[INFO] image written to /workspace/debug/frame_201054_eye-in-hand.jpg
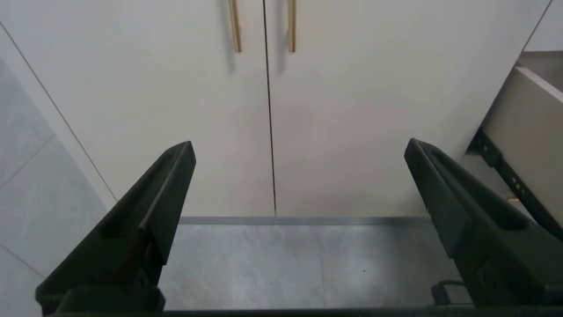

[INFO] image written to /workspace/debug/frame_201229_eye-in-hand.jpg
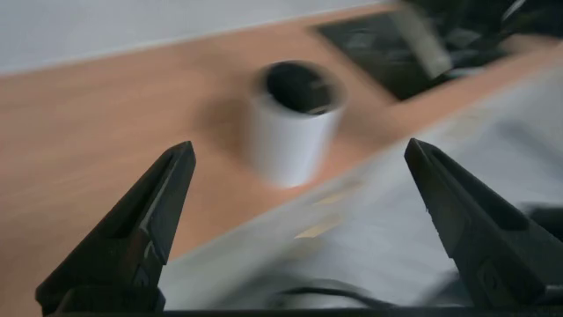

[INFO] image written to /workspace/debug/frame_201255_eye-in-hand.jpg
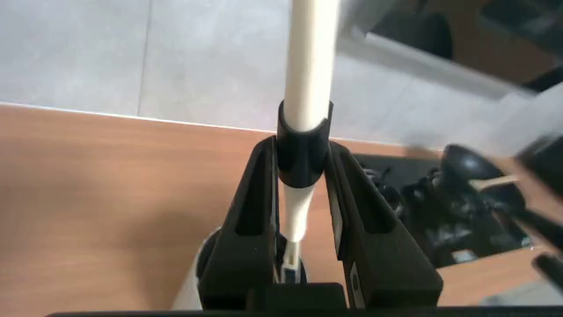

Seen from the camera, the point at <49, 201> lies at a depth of 485 millimeters.
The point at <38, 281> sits 404 millimeters from the camera.
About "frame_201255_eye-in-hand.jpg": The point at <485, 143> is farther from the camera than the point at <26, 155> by 893 millimeters.
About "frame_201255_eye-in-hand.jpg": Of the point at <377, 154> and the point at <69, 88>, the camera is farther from the point at <377, 154>.
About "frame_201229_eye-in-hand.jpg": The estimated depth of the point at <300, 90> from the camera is 457 millimeters.
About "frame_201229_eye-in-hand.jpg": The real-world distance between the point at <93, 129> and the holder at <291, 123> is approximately 427 millimeters.
